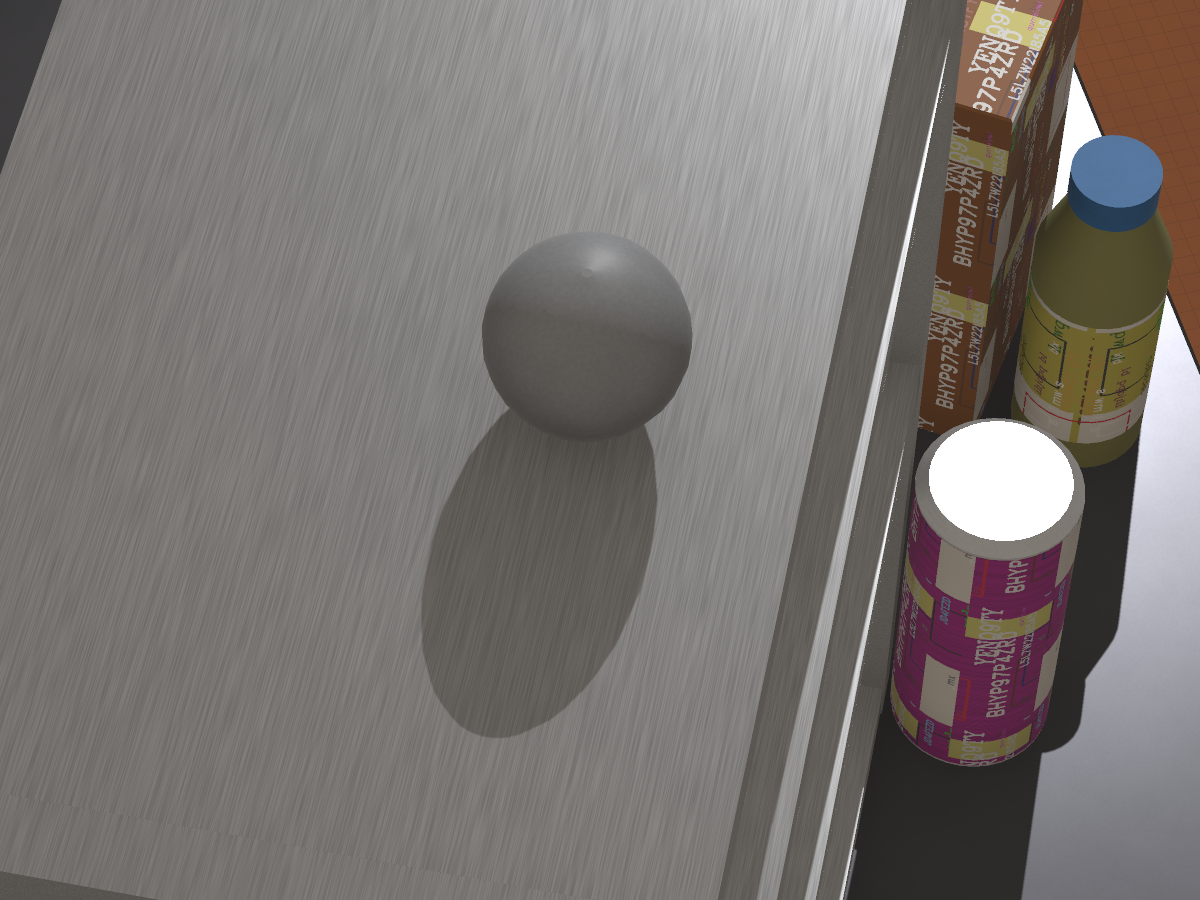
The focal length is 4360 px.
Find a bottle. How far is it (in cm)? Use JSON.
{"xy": [1095, 303], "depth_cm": 144.1}
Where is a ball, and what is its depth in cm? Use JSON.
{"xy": [587, 336], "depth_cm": 80.4}
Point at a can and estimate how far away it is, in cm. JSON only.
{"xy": [985, 590], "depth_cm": 135.8}
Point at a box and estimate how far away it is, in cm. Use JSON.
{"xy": [995, 194], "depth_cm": 140.9}
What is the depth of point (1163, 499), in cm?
151.2
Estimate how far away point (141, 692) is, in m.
0.802
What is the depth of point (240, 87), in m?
0.883
